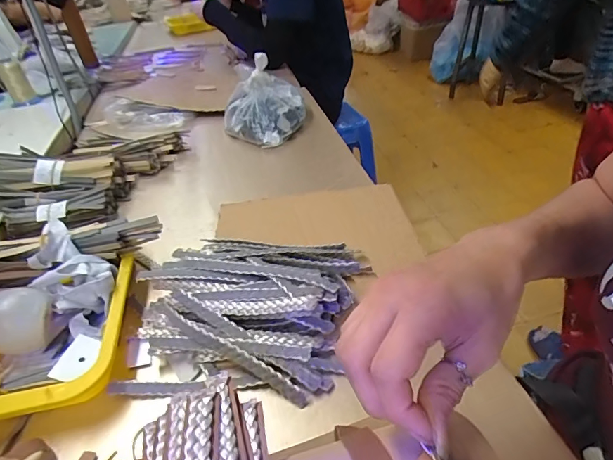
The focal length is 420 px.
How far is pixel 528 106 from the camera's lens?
2.266 metres

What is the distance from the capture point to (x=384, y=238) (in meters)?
0.524

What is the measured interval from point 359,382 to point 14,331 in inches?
14.97

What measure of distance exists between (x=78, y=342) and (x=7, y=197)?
12.47 inches

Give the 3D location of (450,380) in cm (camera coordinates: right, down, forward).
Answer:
(7.3, 7.6, 21.3)

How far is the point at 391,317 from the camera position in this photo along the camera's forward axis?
0.682 ft

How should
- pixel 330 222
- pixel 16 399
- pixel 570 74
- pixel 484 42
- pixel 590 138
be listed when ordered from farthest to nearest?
1. pixel 484 42
2. pixel 570 74
3. pixel 590 138
4. pixel 330 222
5. pixel 16 399

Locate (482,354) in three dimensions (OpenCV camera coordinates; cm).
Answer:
(9.1, 6.4, 21.6)

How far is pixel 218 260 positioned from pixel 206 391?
205 mm

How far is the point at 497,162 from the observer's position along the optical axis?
200.1cm

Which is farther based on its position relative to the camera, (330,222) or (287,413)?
(330,222)

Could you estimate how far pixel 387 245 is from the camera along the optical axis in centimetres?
51.3

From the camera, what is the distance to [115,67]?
1.284m

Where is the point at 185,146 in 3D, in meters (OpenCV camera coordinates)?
(-0.231, -0.159, 0.798)

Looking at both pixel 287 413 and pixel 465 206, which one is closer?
pixel 287 413

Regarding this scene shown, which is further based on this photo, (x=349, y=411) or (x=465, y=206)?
(x=465, y=206)

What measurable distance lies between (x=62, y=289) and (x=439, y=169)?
178.1 centimetres

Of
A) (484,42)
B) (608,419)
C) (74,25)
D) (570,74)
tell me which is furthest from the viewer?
(484,42)

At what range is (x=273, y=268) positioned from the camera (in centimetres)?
42.2

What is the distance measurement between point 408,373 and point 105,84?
1227 mm

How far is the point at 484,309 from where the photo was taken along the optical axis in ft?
0.681

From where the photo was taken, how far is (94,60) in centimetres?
128.1

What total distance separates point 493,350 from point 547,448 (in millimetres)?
174
